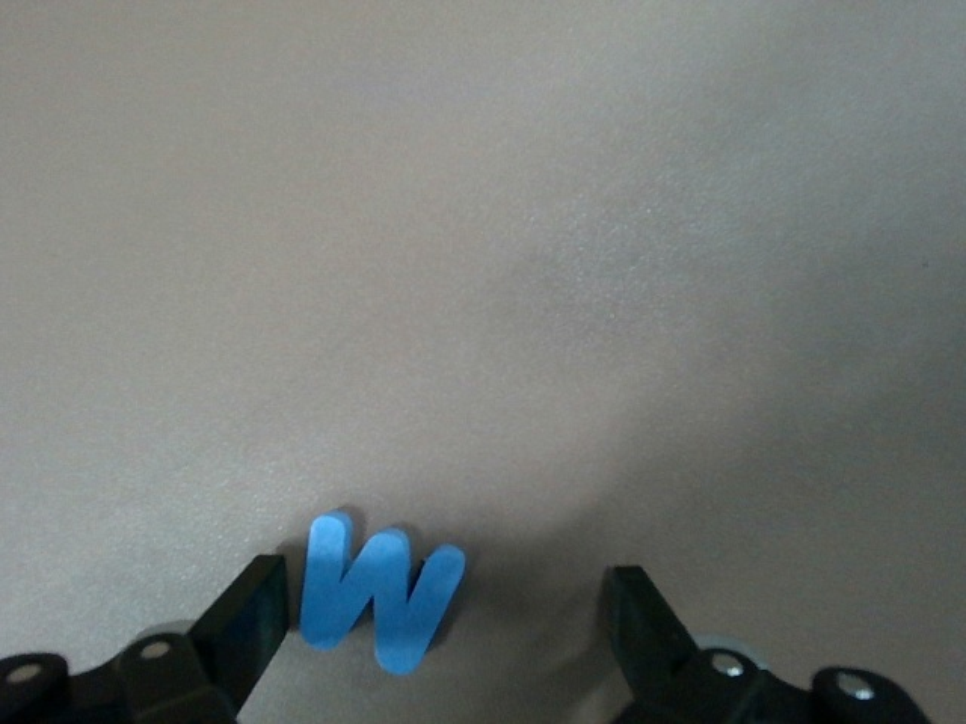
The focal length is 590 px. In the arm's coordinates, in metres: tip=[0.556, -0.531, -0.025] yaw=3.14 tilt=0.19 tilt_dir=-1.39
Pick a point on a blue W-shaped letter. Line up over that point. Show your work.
Blue W-shaped letter: at (340, 589)
Going straight down, the gripper lands at: (450, 589)
Gap right in the image ≈ -0.024 m
Gap up in the image ≈ 0.008 m
Image right, in the arm's axes = (cos(yaw), sin(yaw)) = (cos(3.14), sin(3.14)) = (-1.000, 0.002)
Image up, in the arm's axes = (-sin(yaw), cos(yaw)) = (-0.002, -1.000)
Move = gap right * image right + gap up * image up = -0.024 * (-1.000, 0.002) + 0.008 * (-0.002, -1.000) = (0.024, -0.008) m
New position = tip + move = (0.556, -0.531) + (0.024, -0.008) = (0.580, -0.539) m
Distance to move = sqrt(0.024^2 + (-0.008)^2) = 0.025 m
Already lined up (within 0.02 m)? 0.025 >= 0.02, so no
